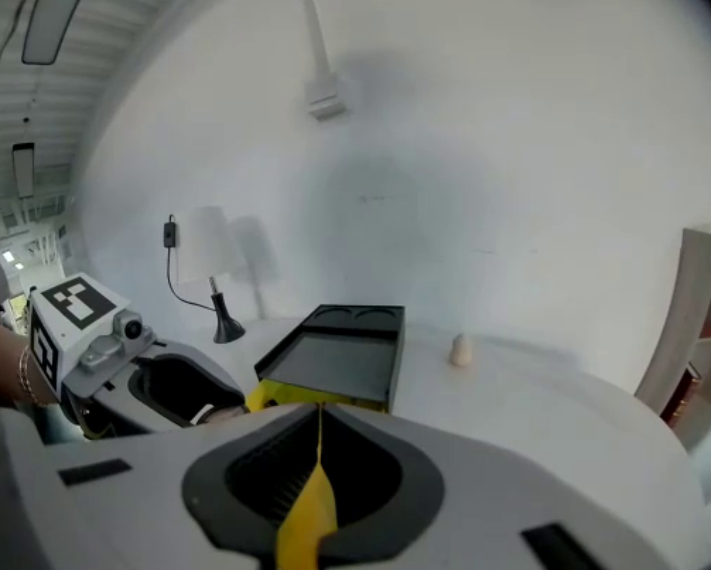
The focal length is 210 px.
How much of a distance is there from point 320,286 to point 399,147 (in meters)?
0.406

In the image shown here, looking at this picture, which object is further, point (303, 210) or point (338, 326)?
point (303, 210)

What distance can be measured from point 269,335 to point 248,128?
2.037 ft

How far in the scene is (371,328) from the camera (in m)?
0.387

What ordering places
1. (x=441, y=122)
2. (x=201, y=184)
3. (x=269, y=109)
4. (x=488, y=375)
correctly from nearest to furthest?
(x=488, y=375), (x=441, y=122), (x=269, y=109), (x=201, y=184)

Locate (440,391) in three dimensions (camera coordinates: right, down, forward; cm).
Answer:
(14.4, 17.2, 32.2)

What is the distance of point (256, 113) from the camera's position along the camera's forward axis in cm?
48.5

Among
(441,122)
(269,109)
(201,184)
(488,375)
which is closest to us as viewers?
(488,375)

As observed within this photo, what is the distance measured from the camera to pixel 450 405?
0.293 metres

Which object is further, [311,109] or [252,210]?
[252,210]

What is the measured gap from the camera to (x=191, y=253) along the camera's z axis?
40.1cm

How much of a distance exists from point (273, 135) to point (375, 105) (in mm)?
281

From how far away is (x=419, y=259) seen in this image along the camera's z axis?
0.507 metres

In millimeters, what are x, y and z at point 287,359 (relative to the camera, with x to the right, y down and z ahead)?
(-112, 126, 330)

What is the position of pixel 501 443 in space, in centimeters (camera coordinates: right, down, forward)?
(19.9, 20.1, 21.6)

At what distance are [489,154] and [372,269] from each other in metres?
0.381

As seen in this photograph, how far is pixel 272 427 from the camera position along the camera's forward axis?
7.1 centimetres

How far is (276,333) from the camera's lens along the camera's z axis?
0.561 meters

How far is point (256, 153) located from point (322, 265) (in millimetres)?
386

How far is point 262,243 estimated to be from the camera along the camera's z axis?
1.988 ft

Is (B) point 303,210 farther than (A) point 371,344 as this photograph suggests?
Yes

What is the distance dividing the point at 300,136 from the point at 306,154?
55 millimetres

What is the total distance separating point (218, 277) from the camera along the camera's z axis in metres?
0.697
